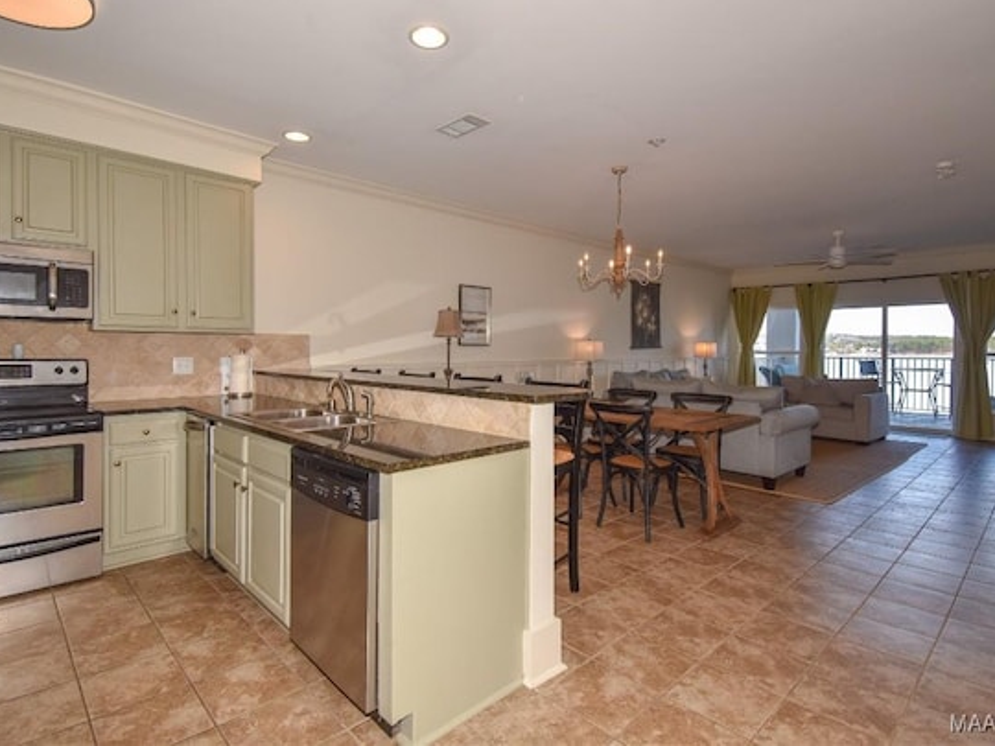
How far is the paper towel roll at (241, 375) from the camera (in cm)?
401.6
